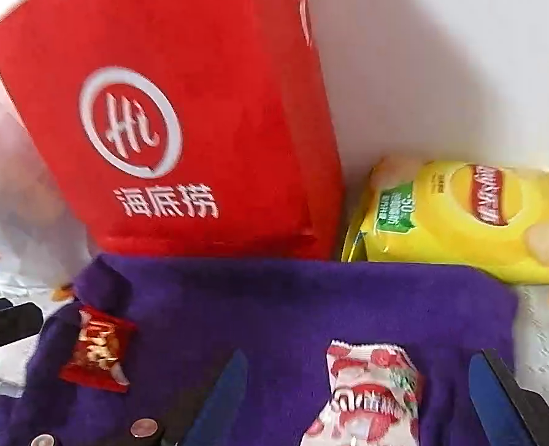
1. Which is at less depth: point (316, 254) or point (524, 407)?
Point (524, 407)
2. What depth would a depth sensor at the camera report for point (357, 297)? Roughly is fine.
Approximately 25 centimetres
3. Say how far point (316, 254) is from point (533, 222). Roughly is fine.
Approximately 17 centimetres
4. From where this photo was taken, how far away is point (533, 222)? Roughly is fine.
Approximately 24 centimetres
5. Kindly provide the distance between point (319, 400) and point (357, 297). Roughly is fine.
Approximately 8 centimetres
